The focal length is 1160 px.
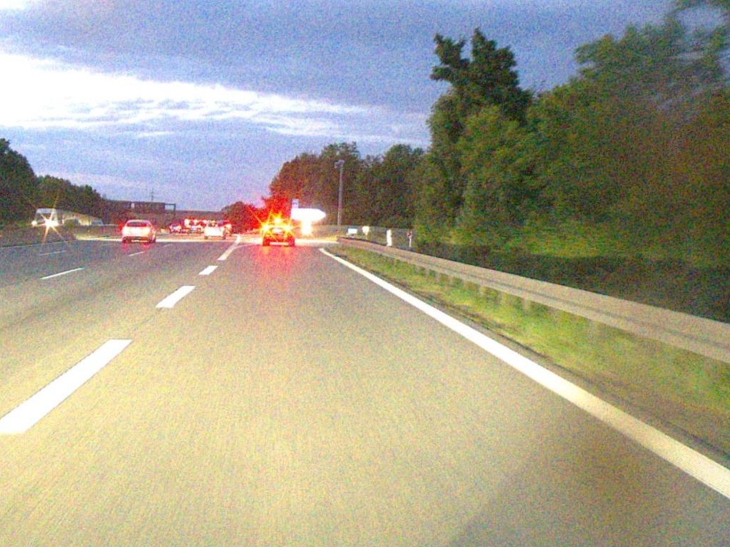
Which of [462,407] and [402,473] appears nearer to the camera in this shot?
[402,473]

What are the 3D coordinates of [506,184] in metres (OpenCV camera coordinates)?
(4.63, -2.80, 38.22)

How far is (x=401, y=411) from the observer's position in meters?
9.30

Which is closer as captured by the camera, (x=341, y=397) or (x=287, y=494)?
(x=287, y=494)

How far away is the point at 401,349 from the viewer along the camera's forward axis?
45.4ft

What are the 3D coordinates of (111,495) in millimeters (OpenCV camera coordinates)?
(-1394, 1163, 6355)

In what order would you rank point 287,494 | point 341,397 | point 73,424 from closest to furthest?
point 287,494
point 73,424
point 341,397

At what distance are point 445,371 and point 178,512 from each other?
610cm

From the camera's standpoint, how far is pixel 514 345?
1427 centimetres

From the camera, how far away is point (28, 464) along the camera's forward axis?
719 cm

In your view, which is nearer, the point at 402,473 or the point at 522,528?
the point at 522,528

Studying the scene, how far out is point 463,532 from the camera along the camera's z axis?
5.80 meters

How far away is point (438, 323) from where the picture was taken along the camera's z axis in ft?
56.3

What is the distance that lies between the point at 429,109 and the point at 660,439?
45946mm

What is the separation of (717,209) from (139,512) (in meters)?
15.3

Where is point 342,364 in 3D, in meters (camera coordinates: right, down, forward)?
(-0.24, 0.93, 12.40)

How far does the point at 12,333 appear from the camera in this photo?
599 inches

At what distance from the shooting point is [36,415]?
8.87m

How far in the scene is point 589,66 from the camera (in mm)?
32902

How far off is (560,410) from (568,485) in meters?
2.71

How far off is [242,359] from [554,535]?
739 cm

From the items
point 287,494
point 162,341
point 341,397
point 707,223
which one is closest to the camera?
point 287,494

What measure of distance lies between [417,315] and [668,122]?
1690 centimetres
